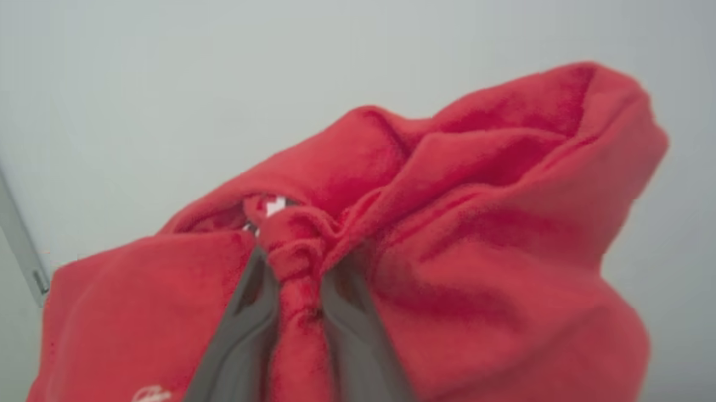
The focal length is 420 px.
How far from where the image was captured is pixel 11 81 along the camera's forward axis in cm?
46.8

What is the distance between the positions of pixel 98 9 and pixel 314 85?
0.837 feet

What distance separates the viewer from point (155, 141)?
0.48 metres

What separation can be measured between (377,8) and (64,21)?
0.35 meters

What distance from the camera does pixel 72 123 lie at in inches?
18.99

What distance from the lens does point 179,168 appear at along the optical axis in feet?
1.62

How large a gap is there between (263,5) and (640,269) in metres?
0.51

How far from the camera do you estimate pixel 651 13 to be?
0.41 meters

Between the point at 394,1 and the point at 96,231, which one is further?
the point at 96,231

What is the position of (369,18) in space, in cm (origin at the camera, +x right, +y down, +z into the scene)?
(1.1, -18.4, 42.9)

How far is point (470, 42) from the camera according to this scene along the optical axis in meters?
0.43

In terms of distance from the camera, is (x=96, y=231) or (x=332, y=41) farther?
(x=96, y=231)

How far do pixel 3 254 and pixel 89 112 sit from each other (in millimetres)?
206

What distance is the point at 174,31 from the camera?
1.448 feet

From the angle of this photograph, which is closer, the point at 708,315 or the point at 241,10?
the point at 241,10

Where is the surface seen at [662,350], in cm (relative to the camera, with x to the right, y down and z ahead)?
(38.0, 18.8, 53.4)

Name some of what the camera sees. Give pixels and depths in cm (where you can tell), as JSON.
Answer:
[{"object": "pale wall", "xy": [289, 30], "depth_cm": 43.6}, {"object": "garment", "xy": [500, 268]}]

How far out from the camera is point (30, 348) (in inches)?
18.99
